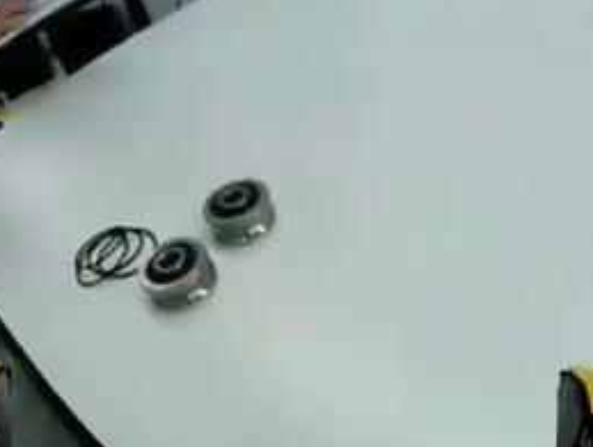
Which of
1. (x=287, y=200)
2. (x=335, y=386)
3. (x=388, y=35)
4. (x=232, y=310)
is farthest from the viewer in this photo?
(x=388, y=35)

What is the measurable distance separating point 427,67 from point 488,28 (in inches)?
3.76

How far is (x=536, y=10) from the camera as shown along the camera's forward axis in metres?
0.417

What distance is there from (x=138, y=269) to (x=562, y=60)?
1.158 feet

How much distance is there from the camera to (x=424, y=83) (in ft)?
1.197

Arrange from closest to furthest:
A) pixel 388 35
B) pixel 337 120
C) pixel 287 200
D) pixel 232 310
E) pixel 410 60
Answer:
1. pixel 232 310
2. pixel 287 200
3. pixel 337 120
4. pixel 410 60
5. pixel 388 35

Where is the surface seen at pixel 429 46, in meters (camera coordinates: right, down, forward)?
(0.124, -0.158, 0.412)

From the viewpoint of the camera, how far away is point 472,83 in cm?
34.7

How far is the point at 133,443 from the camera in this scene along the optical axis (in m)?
0.198

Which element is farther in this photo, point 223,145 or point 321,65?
point 321,65

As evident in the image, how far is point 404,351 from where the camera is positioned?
0.670ft

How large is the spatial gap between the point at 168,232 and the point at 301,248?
0.094 metres

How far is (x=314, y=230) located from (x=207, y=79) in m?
0.281

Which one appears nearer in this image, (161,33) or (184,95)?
(184,95)

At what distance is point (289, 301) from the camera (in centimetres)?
24.2

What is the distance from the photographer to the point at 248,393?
208 millimetres

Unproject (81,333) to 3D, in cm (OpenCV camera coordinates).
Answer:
(-12.3, 6.8, 25.8)

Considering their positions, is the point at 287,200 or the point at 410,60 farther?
the point at 410,60

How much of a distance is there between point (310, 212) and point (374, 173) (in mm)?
49

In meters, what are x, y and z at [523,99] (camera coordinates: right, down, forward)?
(0.164, -0.083, 0.313)

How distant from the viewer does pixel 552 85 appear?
0.315m

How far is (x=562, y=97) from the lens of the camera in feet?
0.993

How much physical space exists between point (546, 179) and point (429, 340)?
121 mm
